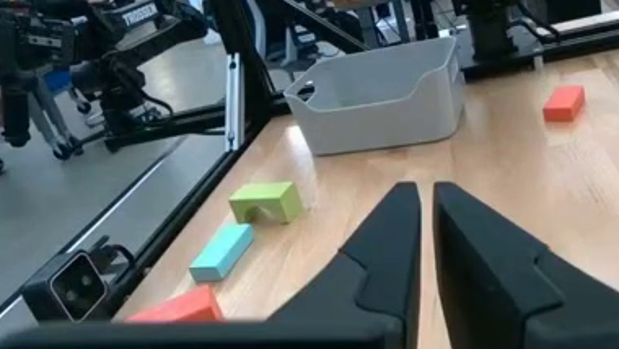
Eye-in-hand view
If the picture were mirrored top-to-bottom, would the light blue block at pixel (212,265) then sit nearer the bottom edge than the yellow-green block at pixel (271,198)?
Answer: no
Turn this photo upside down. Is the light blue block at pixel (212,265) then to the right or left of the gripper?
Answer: right
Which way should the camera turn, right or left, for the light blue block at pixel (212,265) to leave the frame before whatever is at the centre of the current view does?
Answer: right
